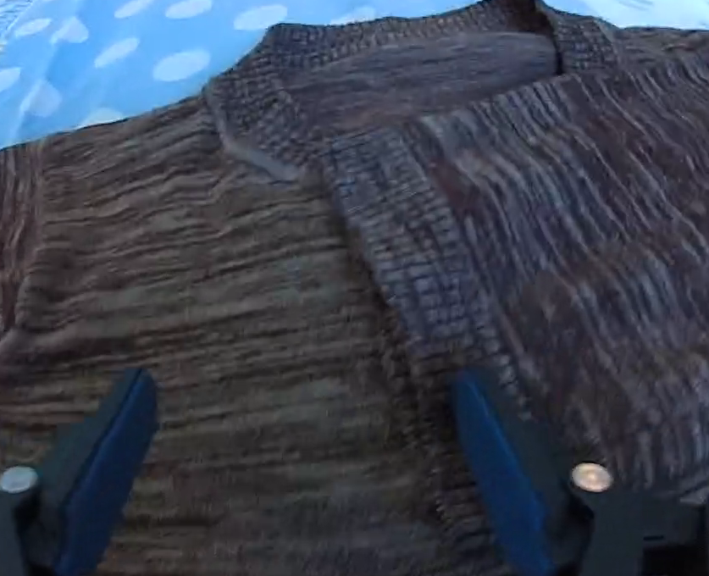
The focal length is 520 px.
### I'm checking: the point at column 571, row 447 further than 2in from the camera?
Yes

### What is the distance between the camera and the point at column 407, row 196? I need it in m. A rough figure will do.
Around 0.16m

